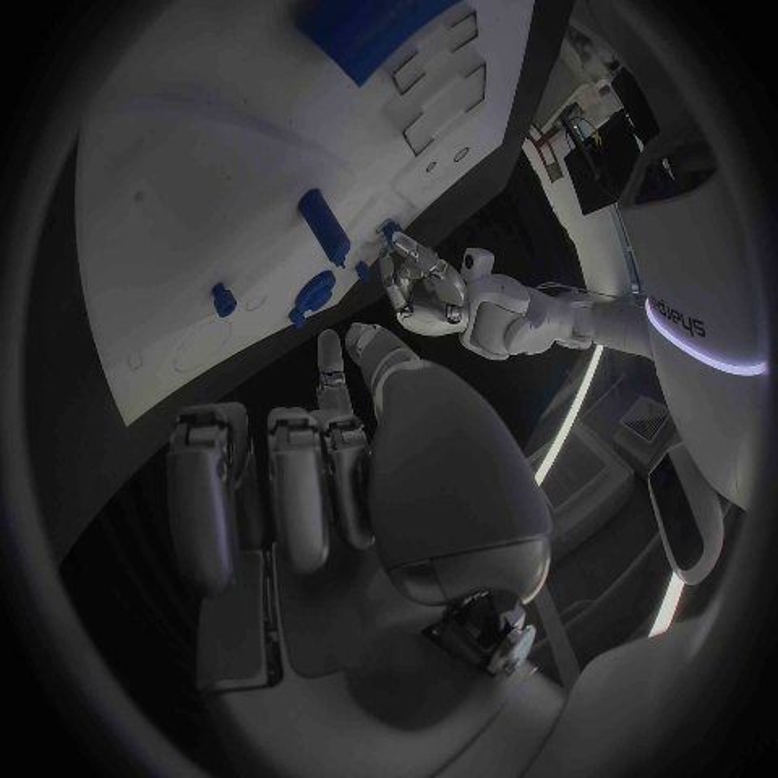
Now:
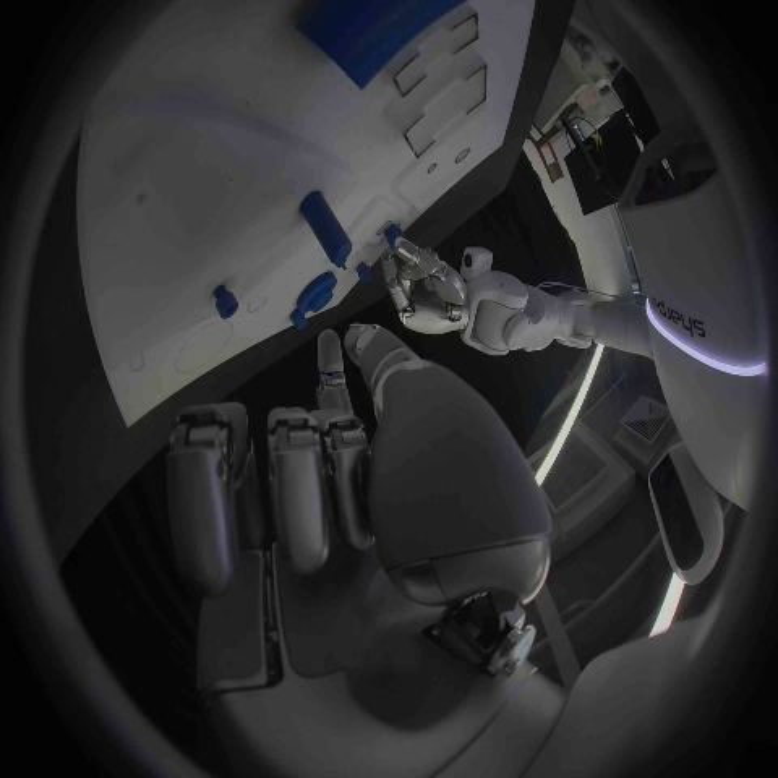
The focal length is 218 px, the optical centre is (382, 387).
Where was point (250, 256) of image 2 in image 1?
[248, 255]
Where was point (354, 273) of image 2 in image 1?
[353, 272]
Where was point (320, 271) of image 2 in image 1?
[318, 270]
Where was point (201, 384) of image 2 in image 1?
[200, 384]
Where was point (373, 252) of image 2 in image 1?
[372, 250]
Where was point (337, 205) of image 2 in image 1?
[336, 203]
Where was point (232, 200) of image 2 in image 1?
[230, 198]
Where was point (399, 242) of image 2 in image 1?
[397, 236]
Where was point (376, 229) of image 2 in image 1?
[375, 227]
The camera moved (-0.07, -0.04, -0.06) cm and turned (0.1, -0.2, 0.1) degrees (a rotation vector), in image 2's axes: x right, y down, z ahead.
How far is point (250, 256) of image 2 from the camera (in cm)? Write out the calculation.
Same point in image 1: (248, 255)
Lens distortion: too large to triangulate
Depth by eye ≈ 11.6 cm
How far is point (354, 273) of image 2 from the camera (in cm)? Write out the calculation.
Same point in image 1: (353, 272)
Lens distortion: too large to triangulate
Depth by eye ≈ 35.0 cm
